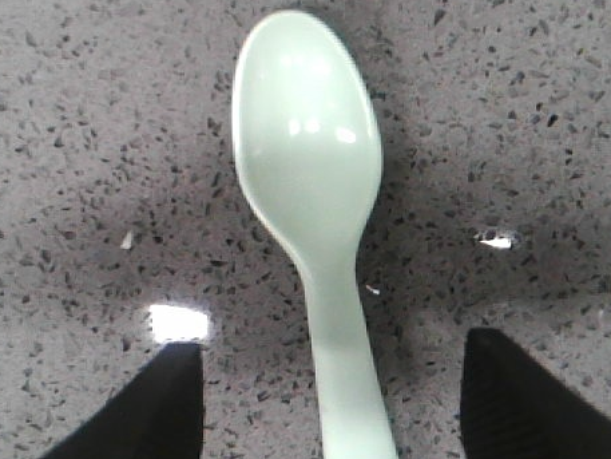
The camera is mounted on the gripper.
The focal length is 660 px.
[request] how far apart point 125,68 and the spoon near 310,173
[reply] In the real scene, point 125,68 and the spoon near 310,173 are separated by 5.3cm, point to point.
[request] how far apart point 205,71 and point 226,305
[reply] In the real scene, point 205,71 and point 226,305 are separated by 5.9cm, point to point.
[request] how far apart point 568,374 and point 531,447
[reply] In the real scene, point 568,374 and point 531,447 are separated by 9.1cm, point to point.
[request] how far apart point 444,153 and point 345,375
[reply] In the real scene, point 444,153 and point 345,375 are separated by 6.0cm, point to point.
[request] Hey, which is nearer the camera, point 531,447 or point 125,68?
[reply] Between point 531,447 and point 125,68, the one that comes first in depth is point 531,447.
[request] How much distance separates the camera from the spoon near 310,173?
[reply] The camera sees the spoon near 310,173 at a depth of 15.6cm.
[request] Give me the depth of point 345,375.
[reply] From where the picture was taken, point 345,375 is about 16.4cm away.
